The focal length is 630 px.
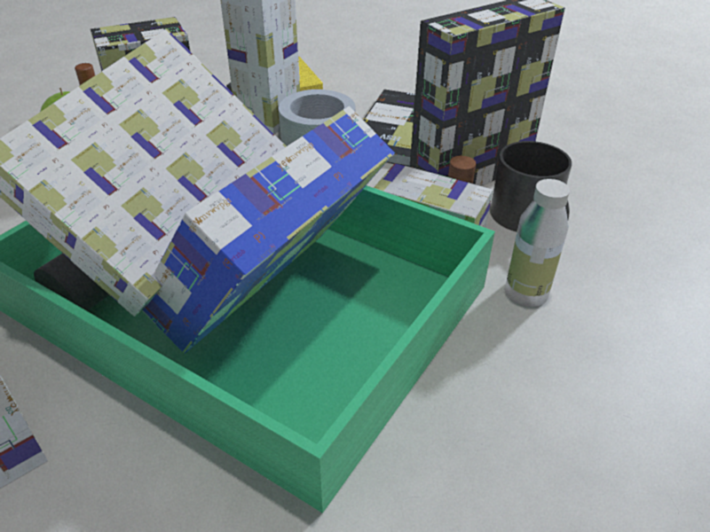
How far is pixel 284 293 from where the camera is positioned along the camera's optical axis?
0.651 metres

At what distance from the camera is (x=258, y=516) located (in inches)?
18.52

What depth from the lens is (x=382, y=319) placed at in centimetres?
62.3

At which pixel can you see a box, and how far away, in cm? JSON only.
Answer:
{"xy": [130, 163], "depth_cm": 53.5}

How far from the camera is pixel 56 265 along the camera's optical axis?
0.590 m

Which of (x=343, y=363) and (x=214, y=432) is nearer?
(x=214, y=432)

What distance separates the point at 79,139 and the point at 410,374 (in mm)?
342

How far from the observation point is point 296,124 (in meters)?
0.839

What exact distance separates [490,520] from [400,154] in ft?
1.648

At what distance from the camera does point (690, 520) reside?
471 millimetres

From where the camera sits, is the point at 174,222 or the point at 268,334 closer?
the point at 174,222

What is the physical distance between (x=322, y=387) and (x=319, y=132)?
0.227 m

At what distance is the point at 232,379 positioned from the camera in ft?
1.852

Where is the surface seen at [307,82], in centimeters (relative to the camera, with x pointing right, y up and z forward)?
(-7.5, 28.9, 98.3)

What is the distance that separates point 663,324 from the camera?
0.625 m

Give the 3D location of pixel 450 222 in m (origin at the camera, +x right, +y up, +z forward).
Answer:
(0.096, 0.043, 0.630)

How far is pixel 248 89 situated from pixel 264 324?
0.409m

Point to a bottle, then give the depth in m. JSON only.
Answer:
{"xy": [539, 245], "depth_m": 0.591}

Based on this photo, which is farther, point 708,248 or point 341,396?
point 708,248
